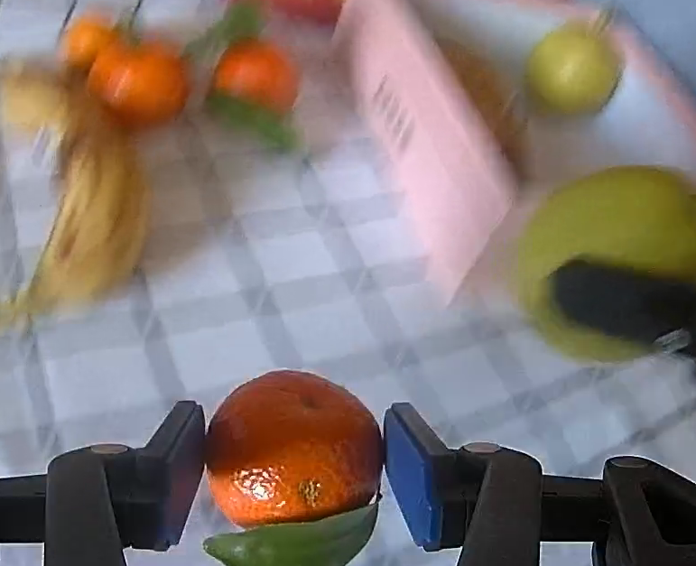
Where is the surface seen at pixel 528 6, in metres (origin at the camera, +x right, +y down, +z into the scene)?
(0.123, -0.181, 0.413)

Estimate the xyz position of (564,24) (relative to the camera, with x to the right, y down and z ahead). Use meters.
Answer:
(0.148, -0.170, 0.415)

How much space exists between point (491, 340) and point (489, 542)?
224 mm

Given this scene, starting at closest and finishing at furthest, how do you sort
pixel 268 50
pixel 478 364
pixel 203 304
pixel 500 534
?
1. pixel 500 534
2. pixel 203 304
3. pixel 478 364
4. pixel 268 50

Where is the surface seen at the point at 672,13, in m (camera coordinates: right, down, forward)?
(0.237, -0.189, 0.420)

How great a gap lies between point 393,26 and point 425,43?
31 millimetres

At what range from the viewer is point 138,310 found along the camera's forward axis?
0.251 m

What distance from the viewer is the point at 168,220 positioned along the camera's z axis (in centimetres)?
28.2

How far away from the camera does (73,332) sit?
236 millimetres

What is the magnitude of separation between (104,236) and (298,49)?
0.213 meters

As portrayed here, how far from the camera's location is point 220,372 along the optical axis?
246mm

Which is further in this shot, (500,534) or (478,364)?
(478,364)

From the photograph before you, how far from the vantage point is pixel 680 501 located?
0.271ft

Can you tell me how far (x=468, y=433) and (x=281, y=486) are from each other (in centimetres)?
14.3

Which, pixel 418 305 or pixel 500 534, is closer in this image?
pixel 500 534

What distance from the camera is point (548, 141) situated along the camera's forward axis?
0.409 meters

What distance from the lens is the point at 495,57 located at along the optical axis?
1.427 ft

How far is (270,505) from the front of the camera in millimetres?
132

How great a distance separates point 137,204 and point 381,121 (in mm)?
154

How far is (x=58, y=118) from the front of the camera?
0.854 feet

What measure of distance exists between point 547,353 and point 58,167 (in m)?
0.228

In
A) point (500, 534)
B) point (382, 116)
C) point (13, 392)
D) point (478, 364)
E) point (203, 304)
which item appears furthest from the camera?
point (382, 116)

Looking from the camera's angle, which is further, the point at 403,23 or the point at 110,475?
the point at 403,23
